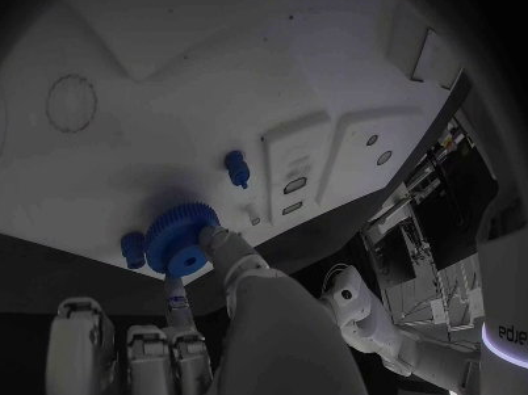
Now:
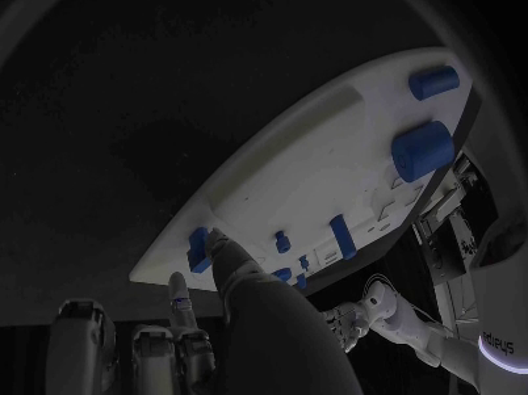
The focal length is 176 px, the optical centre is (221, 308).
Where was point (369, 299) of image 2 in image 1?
[340, 293]
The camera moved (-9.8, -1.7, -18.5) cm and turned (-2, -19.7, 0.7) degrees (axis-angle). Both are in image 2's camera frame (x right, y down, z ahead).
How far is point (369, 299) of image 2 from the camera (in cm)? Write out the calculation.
Same point in image 1: (340, 293)
Lens distortion: too large to triangulate
Depth by eye ≈ 39.2 cm
